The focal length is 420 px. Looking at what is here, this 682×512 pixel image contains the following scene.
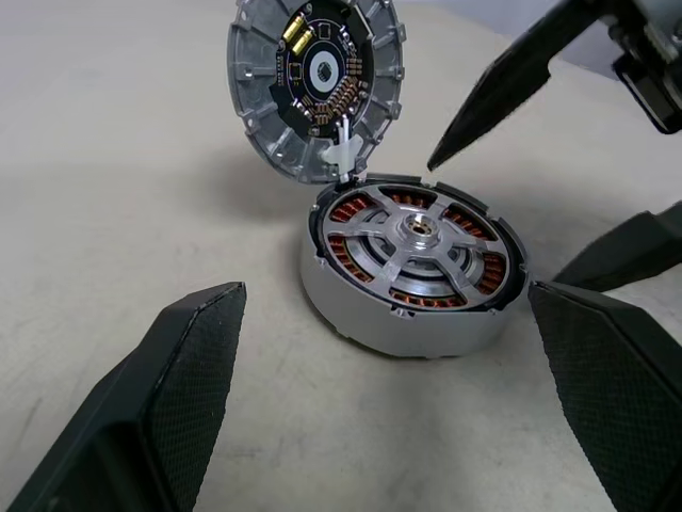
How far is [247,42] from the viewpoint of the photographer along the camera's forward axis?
0.107 m

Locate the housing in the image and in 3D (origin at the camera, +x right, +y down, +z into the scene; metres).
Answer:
[411, 266], at (0.021, 0.001, 0.123)

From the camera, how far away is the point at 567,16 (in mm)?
127

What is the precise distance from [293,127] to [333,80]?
21 millimetres

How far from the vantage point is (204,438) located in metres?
0.071

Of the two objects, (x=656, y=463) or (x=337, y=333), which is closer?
(x=656, y=463)

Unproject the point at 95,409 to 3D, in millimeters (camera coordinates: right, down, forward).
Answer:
(-33, 20, 55)

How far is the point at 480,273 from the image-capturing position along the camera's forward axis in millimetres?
123

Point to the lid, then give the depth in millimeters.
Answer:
(315, 76), 126 millimeters

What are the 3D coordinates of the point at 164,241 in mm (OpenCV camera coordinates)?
(-59, -7, 139)

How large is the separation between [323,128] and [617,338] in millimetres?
101

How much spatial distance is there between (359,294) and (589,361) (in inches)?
2.11

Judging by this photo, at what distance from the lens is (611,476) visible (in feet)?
0.222

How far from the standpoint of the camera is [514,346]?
12.2 centimetres

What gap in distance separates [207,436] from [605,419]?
6.9cm

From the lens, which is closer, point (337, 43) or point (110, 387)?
point (110, 387)

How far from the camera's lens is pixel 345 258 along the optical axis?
0.406 feet

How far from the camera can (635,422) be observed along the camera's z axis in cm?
6.3

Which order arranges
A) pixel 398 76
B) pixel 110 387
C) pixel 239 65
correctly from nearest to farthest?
pixel 110 387 < pixel 239 65 < pixel 398 76

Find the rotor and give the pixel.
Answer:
[418,236]
